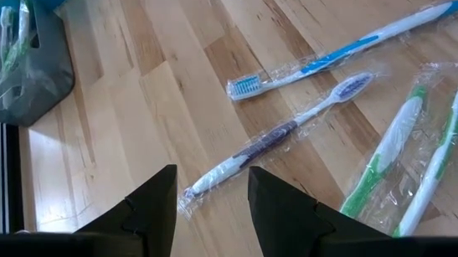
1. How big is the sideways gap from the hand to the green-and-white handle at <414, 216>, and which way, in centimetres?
It's 13.2 cm right.
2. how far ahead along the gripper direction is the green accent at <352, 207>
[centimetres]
Estimated 6.7 cm.
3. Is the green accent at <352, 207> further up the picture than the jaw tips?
Nope.
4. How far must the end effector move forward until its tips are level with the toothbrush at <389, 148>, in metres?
0.080 m along the approach axis.
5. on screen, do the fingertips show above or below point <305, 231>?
The fingertips appear above point <305, 231> in the picture.
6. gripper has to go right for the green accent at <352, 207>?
yep
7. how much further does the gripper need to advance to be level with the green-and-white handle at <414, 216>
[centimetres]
That'd be 4.9 cm.
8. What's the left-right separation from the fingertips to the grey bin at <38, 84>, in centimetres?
My estimate is 22.2 cm left.
